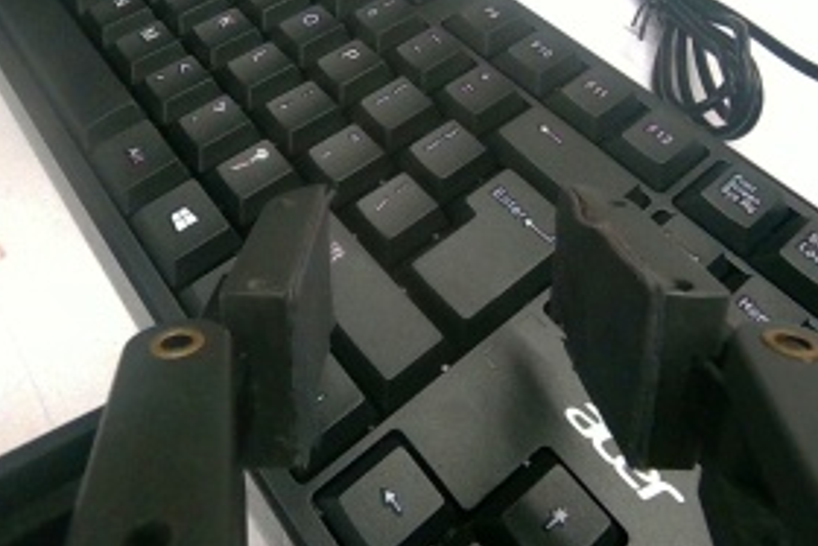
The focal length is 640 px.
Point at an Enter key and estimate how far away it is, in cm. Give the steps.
Pixel: (477, 278)
Opposite edges: (458, 227), (531, 300)
Size in pixels = √((531 − 458)² + (300 − 227)²) = 103 px
Real size ≈ 2.1 cm
Depth = focal length × real size ÷ size in pixels = 640 × 2.1 ÷ 103 = 13.0 cm
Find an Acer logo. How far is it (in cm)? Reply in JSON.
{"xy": [650, 486], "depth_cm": 10.9}
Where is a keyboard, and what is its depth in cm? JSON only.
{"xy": [252, 48], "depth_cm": 17.3}
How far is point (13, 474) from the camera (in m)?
0.059
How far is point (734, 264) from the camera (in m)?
0.129
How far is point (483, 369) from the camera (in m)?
0.121
